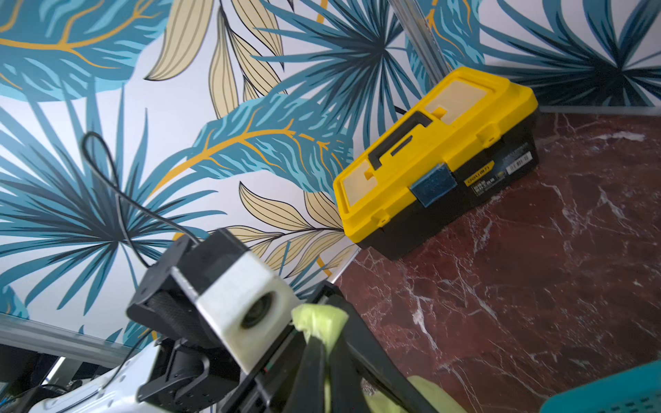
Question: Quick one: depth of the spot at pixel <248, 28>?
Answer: 444 mm

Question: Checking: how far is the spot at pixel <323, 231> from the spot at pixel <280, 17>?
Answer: 474 mm

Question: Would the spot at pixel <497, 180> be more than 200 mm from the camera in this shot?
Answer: Yes

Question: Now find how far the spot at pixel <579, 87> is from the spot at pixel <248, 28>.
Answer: 620 mm

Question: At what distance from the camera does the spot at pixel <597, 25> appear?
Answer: 345 mm

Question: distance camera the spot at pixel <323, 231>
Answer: 667 mm

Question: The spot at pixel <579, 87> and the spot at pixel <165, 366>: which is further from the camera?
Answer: The spot at pixel <579, 87>

